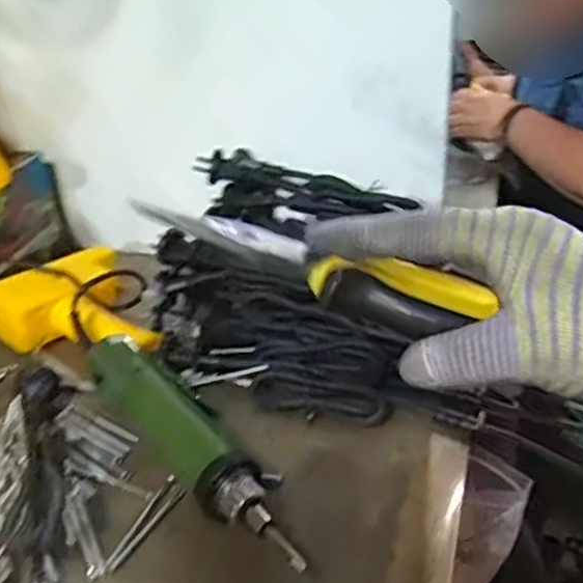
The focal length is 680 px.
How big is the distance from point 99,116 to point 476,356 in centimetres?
53.5

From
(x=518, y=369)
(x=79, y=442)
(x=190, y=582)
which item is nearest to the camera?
(x=518, y=369)

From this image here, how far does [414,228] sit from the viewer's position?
0.939ft

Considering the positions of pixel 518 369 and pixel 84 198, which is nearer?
pixel 518 369

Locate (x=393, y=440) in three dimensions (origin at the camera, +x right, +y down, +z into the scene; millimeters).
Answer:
(70, 102, 466)

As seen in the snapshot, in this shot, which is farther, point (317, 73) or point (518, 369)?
point (317, 73)

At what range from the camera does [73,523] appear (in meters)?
0.422

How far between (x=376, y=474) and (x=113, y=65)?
461 mm

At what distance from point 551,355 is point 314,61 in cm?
42.9

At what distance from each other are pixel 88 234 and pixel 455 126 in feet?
1.987

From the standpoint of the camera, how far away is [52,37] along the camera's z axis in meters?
0.652

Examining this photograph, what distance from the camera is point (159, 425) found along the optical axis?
0.458 meters

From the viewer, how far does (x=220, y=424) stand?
0.496 meters

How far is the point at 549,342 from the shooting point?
0.847 ft

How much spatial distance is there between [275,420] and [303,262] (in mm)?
221

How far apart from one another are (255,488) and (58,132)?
45.9cm

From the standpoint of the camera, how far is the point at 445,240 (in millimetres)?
283

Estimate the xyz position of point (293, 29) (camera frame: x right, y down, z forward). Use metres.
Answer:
(0.001, -0.235, 0.599)

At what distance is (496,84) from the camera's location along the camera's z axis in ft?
3.948

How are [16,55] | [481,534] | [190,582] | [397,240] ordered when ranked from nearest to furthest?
[397,240]
[190,582]
[481,534]
[16,55]

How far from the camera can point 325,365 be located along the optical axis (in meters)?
0.522

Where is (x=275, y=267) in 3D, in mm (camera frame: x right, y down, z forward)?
(-7, -11, 309)

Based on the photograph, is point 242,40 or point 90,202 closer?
point 242,40
